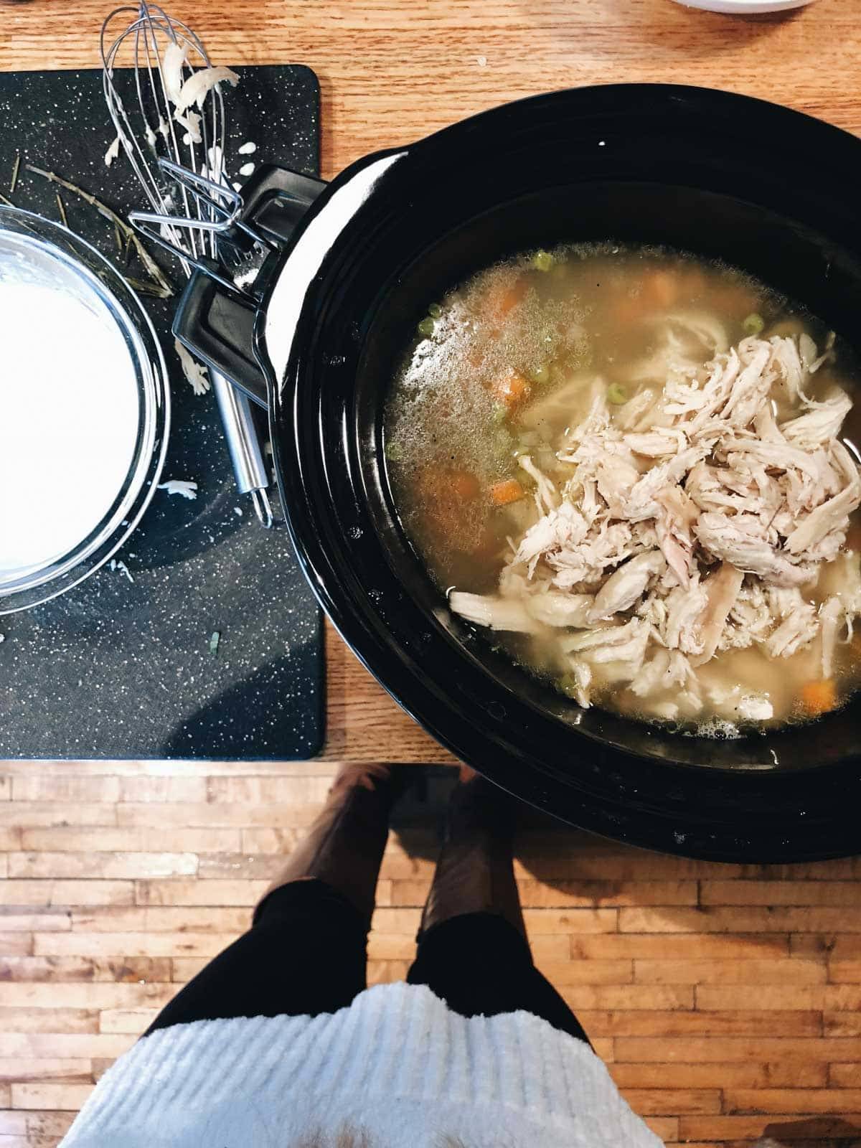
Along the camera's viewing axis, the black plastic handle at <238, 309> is 17.5 inches out.
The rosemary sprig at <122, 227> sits 19.7 inches from the camera.
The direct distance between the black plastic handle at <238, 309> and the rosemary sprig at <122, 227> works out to 4.0 inches.
